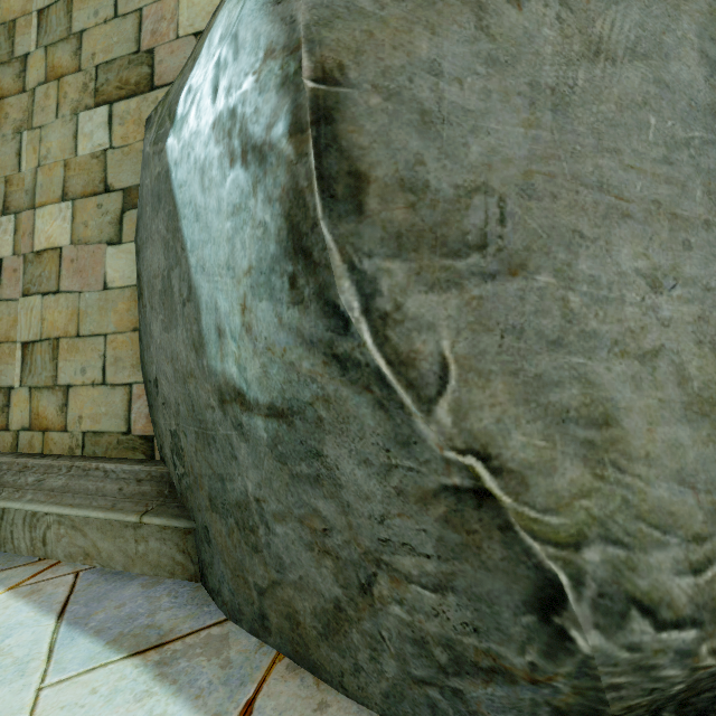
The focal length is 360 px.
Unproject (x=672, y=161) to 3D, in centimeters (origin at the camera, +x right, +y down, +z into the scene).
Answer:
(87, -54, 99)

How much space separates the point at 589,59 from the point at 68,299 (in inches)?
121

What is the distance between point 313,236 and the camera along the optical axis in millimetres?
866

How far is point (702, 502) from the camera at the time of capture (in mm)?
824

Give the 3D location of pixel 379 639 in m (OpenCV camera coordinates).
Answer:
(0.06, 0.83, 1.05)

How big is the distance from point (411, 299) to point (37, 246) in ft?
10.2

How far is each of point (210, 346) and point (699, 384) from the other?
1441 mm

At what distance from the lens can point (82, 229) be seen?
2500mm

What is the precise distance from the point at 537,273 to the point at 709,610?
2.66 feet

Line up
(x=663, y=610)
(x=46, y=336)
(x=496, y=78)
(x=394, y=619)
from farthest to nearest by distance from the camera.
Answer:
(x=46, y=336) → (x=394, y=619) → (x=496, y=78) → (x=663, y=610)

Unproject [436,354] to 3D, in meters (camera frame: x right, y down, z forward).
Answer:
(0.18, -0.01, 0.82)

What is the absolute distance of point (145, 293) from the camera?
197 centimetres

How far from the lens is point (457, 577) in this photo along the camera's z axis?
86 centimetres

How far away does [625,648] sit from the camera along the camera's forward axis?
708 mm

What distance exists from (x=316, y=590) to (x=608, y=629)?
0.82 metres

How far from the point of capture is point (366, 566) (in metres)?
1.03

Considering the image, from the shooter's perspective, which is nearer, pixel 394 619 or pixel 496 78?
pixel 496 78

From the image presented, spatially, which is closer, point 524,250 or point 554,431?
point 554,431

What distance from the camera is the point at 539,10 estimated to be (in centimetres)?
100

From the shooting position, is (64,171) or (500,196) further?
(64,171)

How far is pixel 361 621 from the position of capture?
42.7 inches

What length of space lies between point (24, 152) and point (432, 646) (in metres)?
3.98

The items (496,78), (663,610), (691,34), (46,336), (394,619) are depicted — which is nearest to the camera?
(663,610)
